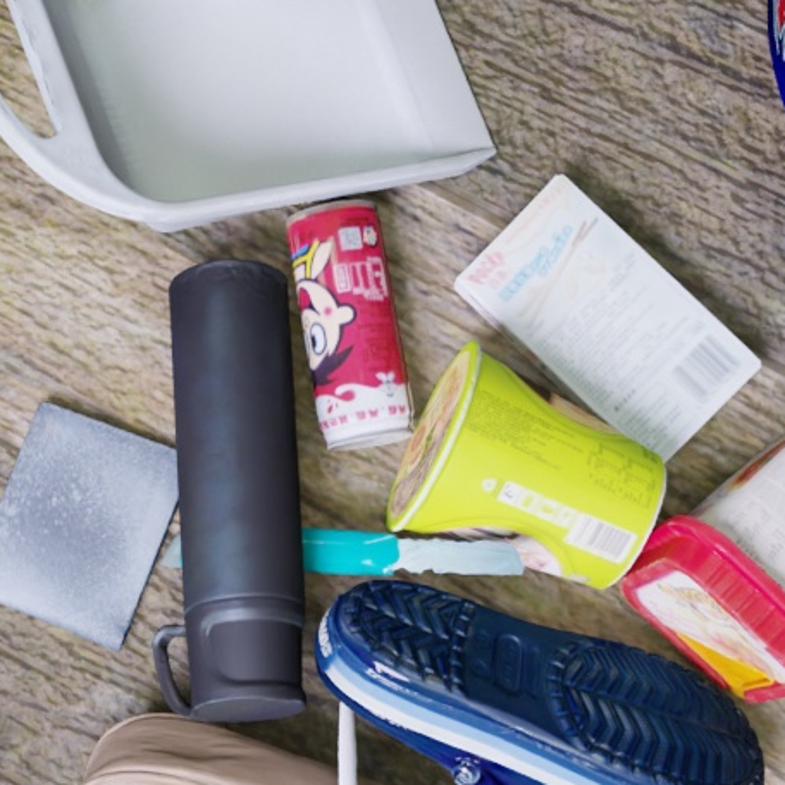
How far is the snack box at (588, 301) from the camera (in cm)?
88.9
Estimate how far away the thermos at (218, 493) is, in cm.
85.0
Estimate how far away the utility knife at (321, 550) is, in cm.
85.2
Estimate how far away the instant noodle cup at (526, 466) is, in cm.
85.2
